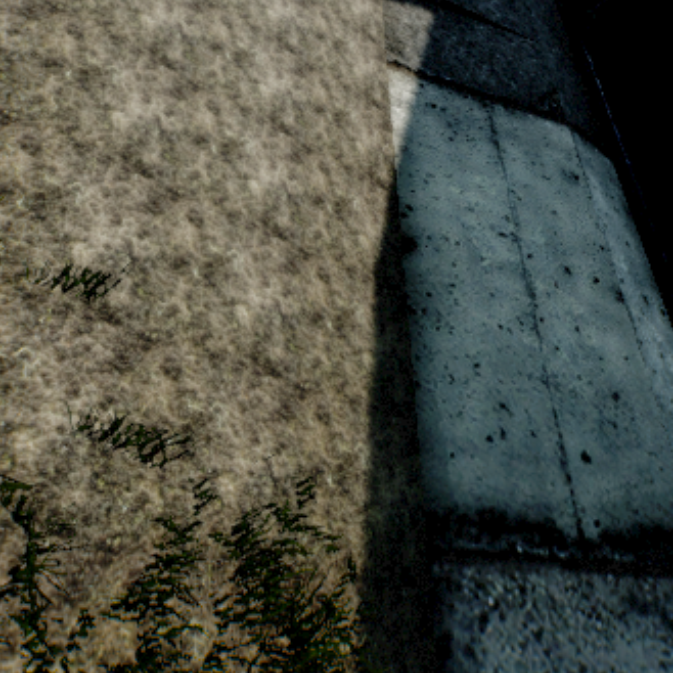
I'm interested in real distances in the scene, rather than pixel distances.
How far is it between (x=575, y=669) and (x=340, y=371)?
7.23 feet

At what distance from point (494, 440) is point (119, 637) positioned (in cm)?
274

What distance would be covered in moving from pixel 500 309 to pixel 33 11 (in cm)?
395

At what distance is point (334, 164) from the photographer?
5.08m

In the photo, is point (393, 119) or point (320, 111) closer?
point (320, 111)

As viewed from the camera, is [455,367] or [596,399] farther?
[596,399]

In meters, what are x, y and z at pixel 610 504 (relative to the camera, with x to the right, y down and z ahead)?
(1.93, 1.14, 4.84)

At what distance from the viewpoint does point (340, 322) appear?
4.44 m

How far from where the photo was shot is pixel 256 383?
3.80 metres

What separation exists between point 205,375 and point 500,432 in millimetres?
2242

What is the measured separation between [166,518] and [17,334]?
1.08 meters

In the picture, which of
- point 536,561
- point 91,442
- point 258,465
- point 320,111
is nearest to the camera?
point 91,442

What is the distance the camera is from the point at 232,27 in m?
4.92

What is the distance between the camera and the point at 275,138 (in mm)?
4731

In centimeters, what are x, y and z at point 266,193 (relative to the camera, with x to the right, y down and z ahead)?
(-48, -101, 445)

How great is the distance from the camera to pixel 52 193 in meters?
3.38

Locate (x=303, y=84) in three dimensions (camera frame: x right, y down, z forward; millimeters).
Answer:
(-273, -2123, 5243)

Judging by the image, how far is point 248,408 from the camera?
3.70 meters

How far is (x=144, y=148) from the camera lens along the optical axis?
3887 millimetres

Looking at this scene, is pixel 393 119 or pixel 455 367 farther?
pixel 393 119

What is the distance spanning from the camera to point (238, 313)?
389 centimetres

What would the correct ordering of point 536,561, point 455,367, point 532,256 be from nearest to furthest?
point 536,561 < point 455,367 < point 532,256

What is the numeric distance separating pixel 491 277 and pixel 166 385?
3.07m
